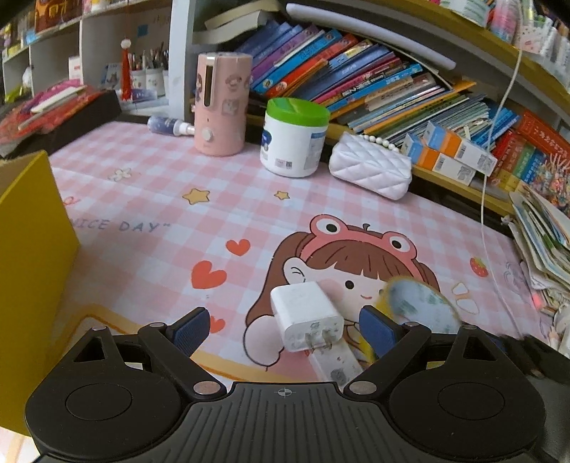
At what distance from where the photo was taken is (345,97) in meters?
0.431

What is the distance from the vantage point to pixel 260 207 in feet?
1.056

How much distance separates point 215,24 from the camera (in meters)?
0.351

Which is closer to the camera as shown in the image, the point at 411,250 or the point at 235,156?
the point at 411,250

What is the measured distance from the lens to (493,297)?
27.9 centimetres

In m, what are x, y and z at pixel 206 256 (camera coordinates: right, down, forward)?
(-0.079, 0.011, 0.255)

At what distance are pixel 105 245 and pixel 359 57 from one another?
48.8 centimetres

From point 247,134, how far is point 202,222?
23.7 centimetres

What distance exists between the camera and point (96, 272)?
0.214 metres

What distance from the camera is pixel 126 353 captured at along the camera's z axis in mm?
80

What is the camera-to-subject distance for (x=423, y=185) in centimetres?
43.9

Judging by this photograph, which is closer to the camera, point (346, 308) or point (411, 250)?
point (346, 308)

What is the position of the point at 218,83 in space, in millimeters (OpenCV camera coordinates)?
(-96, -227, 313)

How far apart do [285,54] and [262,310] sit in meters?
0.446

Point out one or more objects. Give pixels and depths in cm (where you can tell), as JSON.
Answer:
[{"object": "white cable", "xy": [483, 206]}, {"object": "white plug charger", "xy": [306, 320], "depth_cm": 17.6}, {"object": "green-lidded white jar", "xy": [293, 138], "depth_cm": 33.4}, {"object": "pink cylinder", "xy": [221, 103], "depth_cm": 33.5}, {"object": "yellow box", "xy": [32, 257]}, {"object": "small white block", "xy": [337, 364], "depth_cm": 18.3}]

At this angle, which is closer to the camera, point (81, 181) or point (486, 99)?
point (81, 181)

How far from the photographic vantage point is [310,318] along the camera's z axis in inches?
6.99
